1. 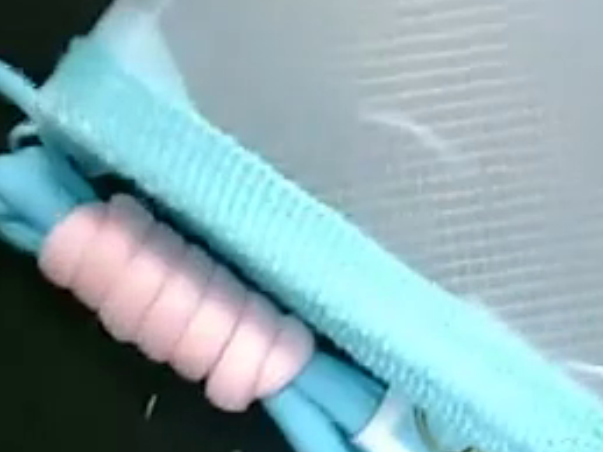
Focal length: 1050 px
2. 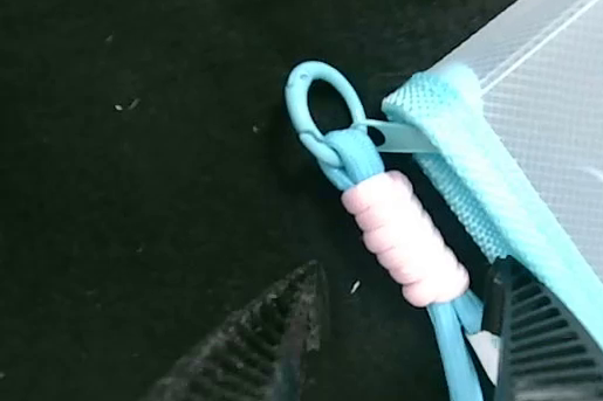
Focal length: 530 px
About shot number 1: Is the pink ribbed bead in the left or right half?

left

